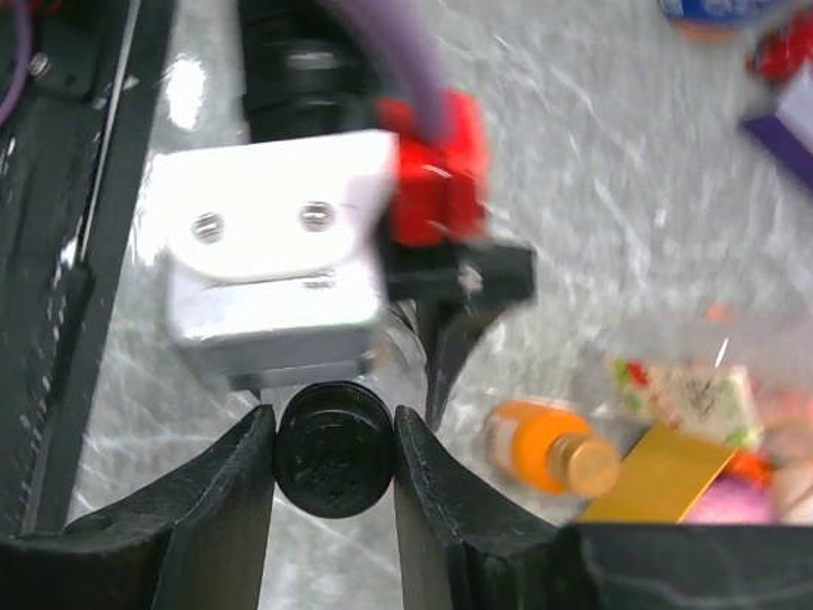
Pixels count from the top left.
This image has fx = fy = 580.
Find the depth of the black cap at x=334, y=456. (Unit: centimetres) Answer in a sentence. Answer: The z-distance from the camera to the black cap at x=334, y=456 is 13.4 cm.
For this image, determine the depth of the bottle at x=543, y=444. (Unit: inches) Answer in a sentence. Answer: In camera coordinates, the bottle at x=543, y=444 has a depth of 15.8 in.
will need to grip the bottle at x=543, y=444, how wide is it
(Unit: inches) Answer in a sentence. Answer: The width across the bottle at x=543, y=444 works out to 2.4 in.
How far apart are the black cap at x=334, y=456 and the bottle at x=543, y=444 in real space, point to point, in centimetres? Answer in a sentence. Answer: The estimated distance from the bottle at x=543, y=444 to the black cap at x=334, y=456 is 30.4 cm.
